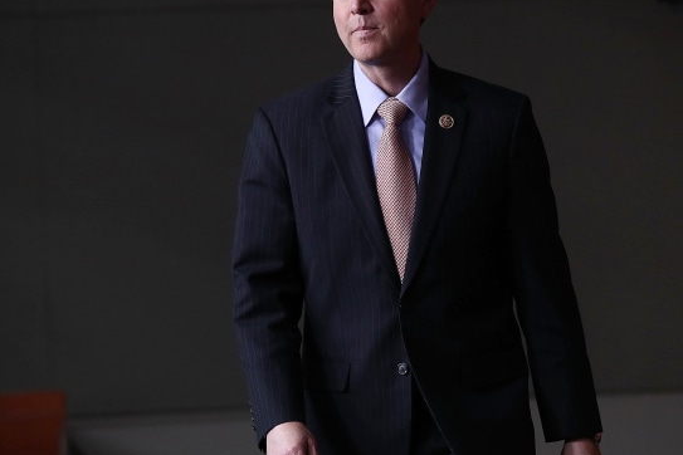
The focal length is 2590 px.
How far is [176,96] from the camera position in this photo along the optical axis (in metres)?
8.94

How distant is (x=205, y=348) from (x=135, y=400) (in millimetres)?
304

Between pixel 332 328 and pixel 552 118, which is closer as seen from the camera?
pixel 332 328

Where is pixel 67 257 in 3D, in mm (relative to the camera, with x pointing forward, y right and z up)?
(8967, -947, -102)

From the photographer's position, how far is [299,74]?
895 cm

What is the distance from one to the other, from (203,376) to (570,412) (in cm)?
492

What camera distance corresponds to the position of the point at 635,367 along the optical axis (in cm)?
911

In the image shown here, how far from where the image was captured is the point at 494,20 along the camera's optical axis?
29.6 feet

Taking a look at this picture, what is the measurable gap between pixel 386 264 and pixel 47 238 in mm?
5025

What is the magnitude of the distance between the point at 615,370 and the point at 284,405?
17.1 ft

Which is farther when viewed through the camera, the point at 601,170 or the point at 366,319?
the point at 601,170

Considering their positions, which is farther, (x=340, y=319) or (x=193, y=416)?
(x=193, y=416)

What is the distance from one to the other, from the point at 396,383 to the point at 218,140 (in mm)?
4960

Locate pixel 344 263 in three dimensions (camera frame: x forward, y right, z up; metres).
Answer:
(4.12, 0.00, -0.06)

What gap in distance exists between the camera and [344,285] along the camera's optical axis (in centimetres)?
412

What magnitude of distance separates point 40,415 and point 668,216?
2.29 metres

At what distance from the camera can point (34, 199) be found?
8960 millimetres

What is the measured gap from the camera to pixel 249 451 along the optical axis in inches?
353

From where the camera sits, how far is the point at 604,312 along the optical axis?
358 inches

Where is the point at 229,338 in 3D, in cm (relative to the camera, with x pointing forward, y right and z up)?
(903, -39, -39)

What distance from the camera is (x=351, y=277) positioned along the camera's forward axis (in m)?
4.11
